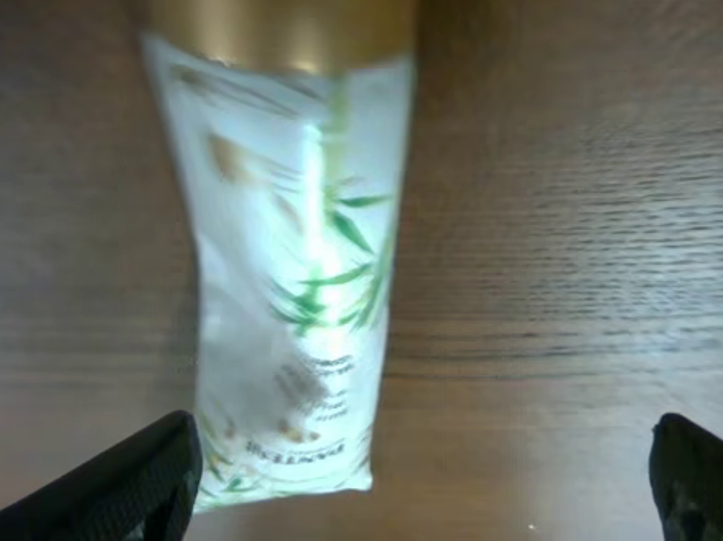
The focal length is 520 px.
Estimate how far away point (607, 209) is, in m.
0.150
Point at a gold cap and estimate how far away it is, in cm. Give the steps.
Pixel: (313, 19)
Endpoints: (147, 19), (415, 19)
Size in the image = 415 - 147 = 268 px
Real size ≈ 6.5 cm
Distance = focal length · real size / size in the image = 520 · 6.5 / 268 = 12.6 cm
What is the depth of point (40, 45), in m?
0.130
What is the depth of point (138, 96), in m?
0.136
